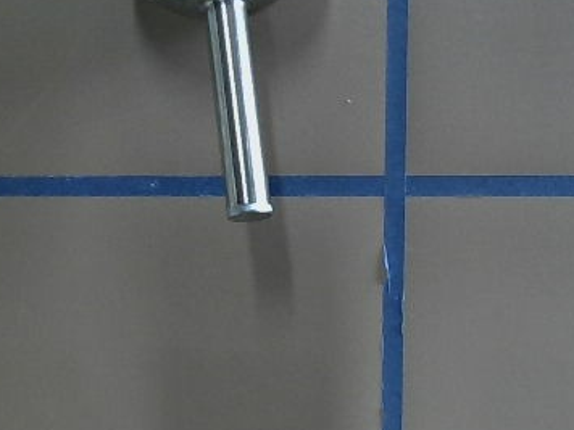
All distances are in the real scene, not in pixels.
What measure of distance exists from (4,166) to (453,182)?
8.77 inches

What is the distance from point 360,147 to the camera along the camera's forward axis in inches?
14.05

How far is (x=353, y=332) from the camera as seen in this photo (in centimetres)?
35.2

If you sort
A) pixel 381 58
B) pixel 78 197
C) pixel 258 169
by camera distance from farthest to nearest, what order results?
pixel 78 197, pixel 381 58, pixel 258 169

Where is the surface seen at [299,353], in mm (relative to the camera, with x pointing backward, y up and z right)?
(-357, -67, 6)

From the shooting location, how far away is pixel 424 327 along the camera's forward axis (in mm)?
346

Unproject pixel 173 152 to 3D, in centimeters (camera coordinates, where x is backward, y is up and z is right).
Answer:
(-37.4, 3.1, -5.5)

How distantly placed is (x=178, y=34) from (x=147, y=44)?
1.6 centimetres

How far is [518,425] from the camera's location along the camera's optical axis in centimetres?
33.5

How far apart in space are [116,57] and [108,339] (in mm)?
139

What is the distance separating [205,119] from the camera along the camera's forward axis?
1.220 ft

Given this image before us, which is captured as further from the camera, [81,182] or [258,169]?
[81,182]

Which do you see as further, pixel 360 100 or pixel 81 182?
pixel 81 182

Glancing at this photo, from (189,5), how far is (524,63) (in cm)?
15.5

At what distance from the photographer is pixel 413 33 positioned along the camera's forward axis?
13.99 inches

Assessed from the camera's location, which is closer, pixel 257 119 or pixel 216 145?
pixel 257 119

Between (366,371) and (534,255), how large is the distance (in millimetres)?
96

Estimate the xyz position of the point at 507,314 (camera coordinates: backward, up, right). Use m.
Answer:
(-0.339, -0.047, 0.103)

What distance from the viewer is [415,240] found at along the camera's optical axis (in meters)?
0.350

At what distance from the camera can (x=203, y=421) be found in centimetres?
36.3

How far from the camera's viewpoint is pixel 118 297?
14.75 inches

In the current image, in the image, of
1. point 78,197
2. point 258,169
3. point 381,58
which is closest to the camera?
point 258,169
